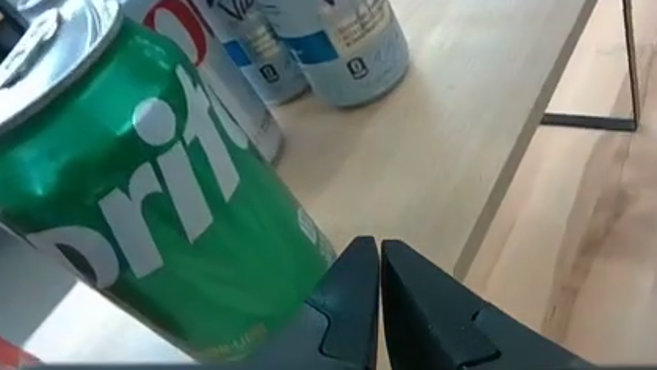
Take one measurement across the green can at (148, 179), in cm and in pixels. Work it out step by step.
Real size ≈ 5.7 cm
Edges: (75, 271), (214, 98)
Apparent size = √((214 − 75)² + (271 − 98)²) = 222 px
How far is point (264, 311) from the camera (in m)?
0.155
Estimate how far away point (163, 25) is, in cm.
20.4
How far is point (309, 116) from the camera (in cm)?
28.1
